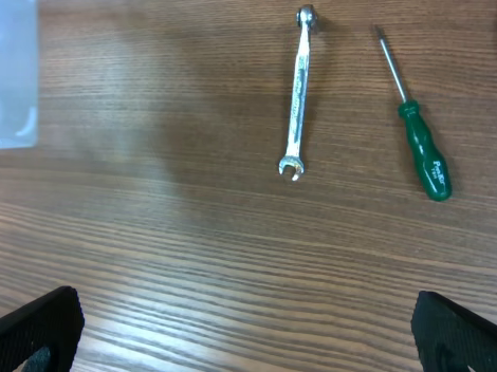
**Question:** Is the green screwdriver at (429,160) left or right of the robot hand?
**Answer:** Right for the green screwdriver at (429,160).

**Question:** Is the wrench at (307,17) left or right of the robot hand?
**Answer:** Right for the wrench at (307,17).

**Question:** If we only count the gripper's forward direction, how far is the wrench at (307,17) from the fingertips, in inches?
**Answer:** Around 8.0 in forward.

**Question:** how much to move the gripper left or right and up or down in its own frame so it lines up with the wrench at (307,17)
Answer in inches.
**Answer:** The gripper should go 1.7 in right and 3.0 in up.

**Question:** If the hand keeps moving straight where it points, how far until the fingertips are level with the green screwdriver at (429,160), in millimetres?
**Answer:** Looks like 148 mm.

